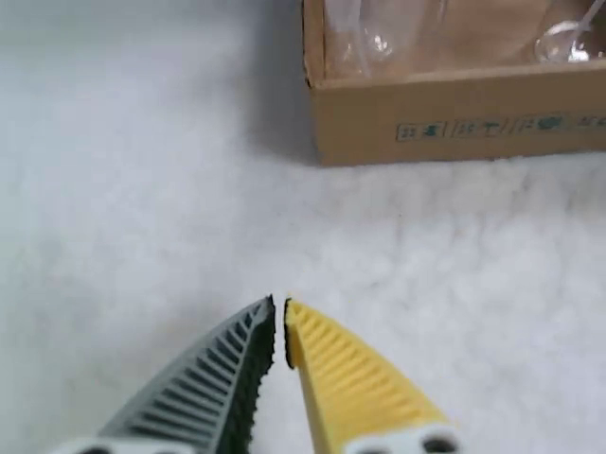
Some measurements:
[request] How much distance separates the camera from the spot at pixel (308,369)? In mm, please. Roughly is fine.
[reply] Around 103mm
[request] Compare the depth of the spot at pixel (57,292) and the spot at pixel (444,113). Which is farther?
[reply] The spot at pixel (57,292)
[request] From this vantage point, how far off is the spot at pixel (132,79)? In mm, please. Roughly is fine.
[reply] Around 240mm
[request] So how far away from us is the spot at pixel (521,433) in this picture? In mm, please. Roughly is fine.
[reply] Around 149mm
